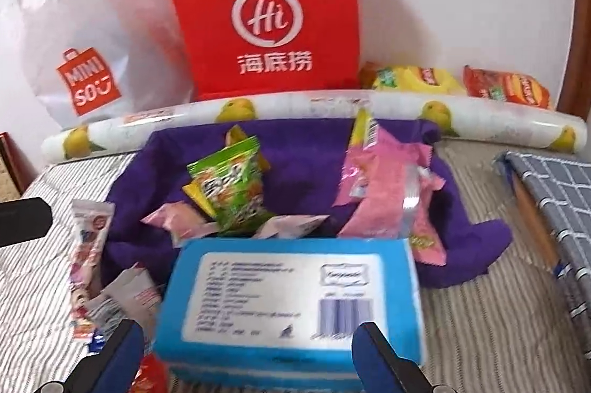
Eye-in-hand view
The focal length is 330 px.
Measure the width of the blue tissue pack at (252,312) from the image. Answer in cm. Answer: Something like 9.6 centimetres.
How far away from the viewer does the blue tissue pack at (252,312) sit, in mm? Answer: The depth is 185 millimetres.
